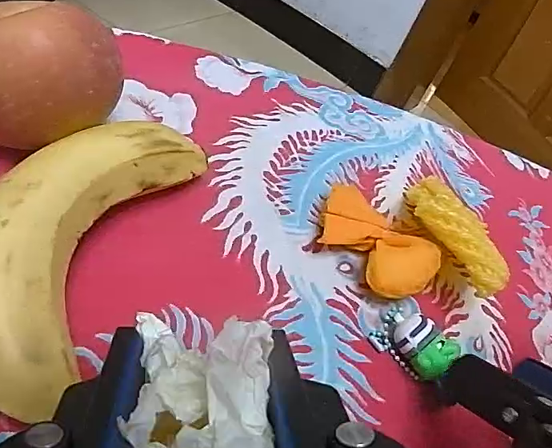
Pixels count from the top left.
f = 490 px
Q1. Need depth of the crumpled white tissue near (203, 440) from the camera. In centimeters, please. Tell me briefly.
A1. Close to 8.5 cm.

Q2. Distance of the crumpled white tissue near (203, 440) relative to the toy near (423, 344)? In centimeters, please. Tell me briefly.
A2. Roughly 13.8 cm in a straight line.

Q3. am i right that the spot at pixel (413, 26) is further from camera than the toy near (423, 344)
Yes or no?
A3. yes

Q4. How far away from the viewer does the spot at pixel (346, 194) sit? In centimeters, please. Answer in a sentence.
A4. I'd estimate 24.5 cm.

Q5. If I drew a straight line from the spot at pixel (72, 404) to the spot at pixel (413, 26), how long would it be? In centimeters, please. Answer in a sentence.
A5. It's about 145.6 cm.

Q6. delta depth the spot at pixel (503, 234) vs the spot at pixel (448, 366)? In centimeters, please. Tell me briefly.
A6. Close to 11.0 cm.

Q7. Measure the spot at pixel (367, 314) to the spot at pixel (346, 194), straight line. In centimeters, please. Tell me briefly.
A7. Just about 6.1 cm.

